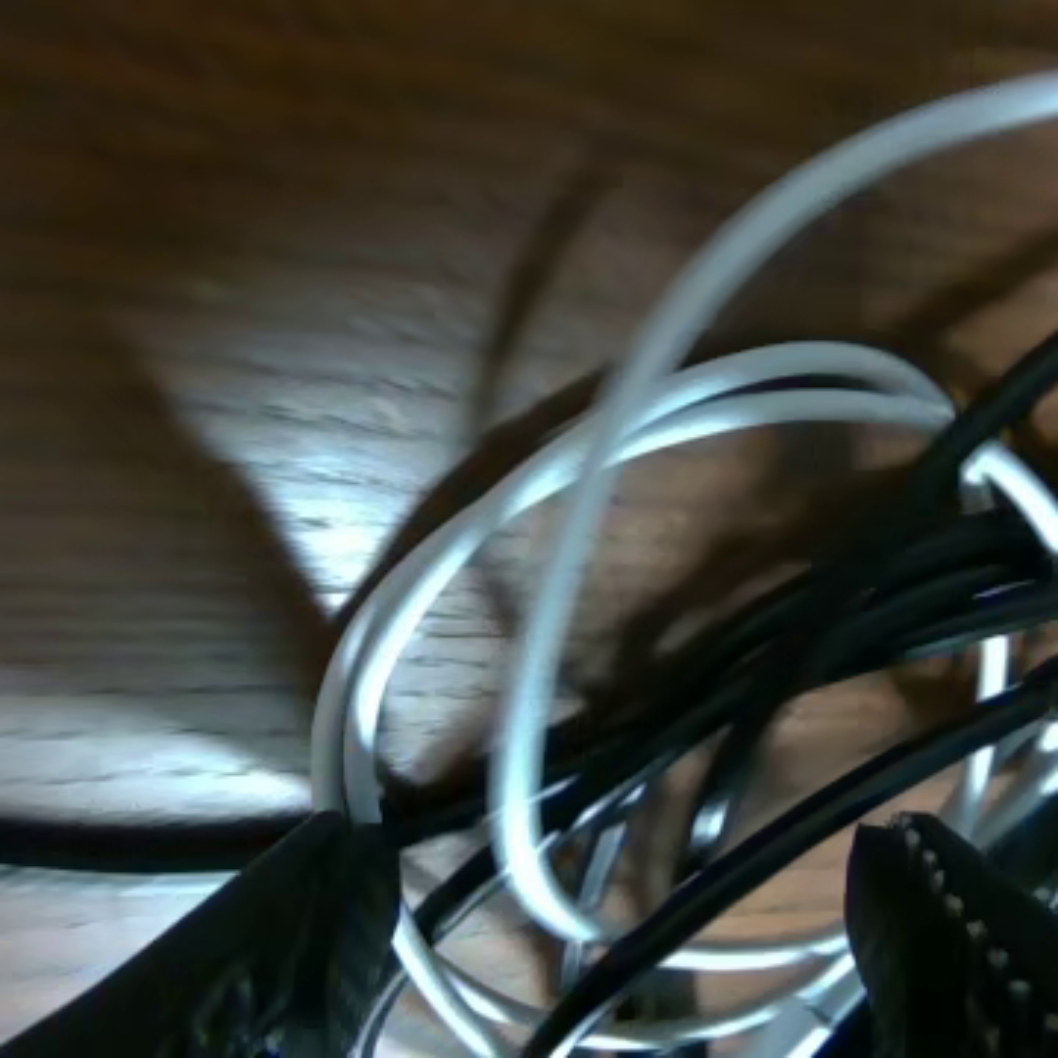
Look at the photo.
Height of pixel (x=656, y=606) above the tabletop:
0.0 cm.
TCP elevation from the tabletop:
1.9 cm.
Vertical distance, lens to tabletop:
7.3 cm.
